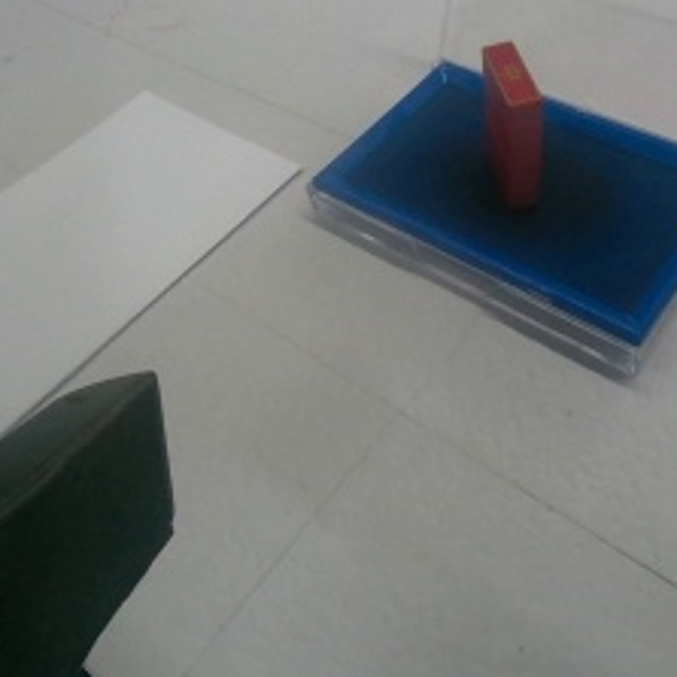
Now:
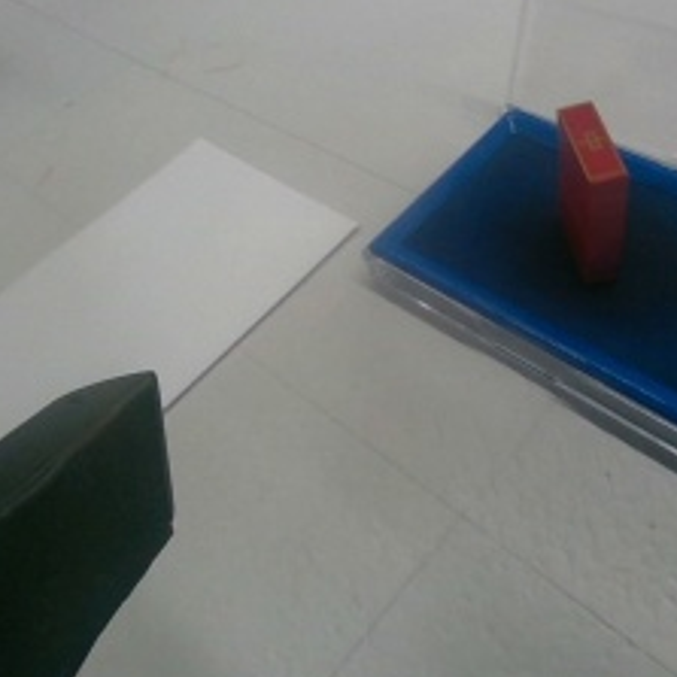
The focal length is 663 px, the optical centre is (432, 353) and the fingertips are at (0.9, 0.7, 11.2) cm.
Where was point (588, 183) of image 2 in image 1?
[508, 107]
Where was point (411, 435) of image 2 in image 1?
[353, 347]
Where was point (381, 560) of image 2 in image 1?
[326, 452]
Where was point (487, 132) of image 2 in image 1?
[420, 82]
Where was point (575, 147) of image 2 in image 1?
[497, 78]
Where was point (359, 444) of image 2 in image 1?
[305, 357]
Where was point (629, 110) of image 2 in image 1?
[549, 66]
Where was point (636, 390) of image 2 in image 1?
[555, 296]
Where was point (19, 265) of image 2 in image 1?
out of view
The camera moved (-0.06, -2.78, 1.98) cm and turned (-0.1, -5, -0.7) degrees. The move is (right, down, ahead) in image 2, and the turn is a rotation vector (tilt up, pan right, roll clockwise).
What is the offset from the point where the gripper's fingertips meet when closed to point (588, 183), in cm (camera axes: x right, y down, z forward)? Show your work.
Same point in image 1: (508, 107)
Lens distortion: small
Corrected for the turn = (508, 107) rotated by (0.1, 5, 0.7) degrees = (571, 103)
Disparity in y = 103 - 183 = -80 px
Pixels from centre = 103 - 353 = -250 px
Depth = (focal length × move down - pixels from centre × move ahead) / disparity = (663 × (-2.78) - (-250) × 1.98) / (-80) = (-1843.14 - (-495)) / (-80) = -1348.14 / (-80) = 16.9 cm
Right of the camera = (x - centre x) × depth / focal length = (588 - 432) × 16.9 / 663 = 4.0 cm
Down from the camera = (y - centre y) × depth / focal length = (183 - 353) × 16.9 / 663 = -4.3 cm
Offset = (right, down, depth) - fingertips = (4.0, -4.3, 16.9) - (0.9, 0.7, 11.2) = (3.1, -5.0, 5.7) cm
Would the fingertips close on that exact spot? no
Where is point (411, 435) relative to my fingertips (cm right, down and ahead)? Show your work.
Same point in image 1: (353, 347)
Lens distortion: small
Corrected for the turn = (353, 347) rotated by (0.1, 5, 0.7) degrees = (411, 345)
Disparity in y = 345 - 435 = -90 px
Pixels from centre = 345 - 353 = -8 px
Depth = (focal length × move down - pixels from centre × move ahead) / disparity = (663 × (-2.78) - (-8) × 1.98) / (-90) = (-1843.14 - (-15.84)) / (-90) = -1827.3 / (-90) = 20.3 cm
Right of the camera = (x - centre x) × depth / focal length = (411 - 432) × 20.3 / 663 = -0.6 cm
Down from the camera = (y - centre y) × depth / focal length = (435 - 353) × 20.3 / 663 = 2.5 cm
Offset = (right, down, depth) - fingertips = (-0.6, 2.5, 20.3) - (0.9, 0.7, 11.2) = (-1.5, 1.8, 9.1) cm
Would the fingertips close on that exact spot? no
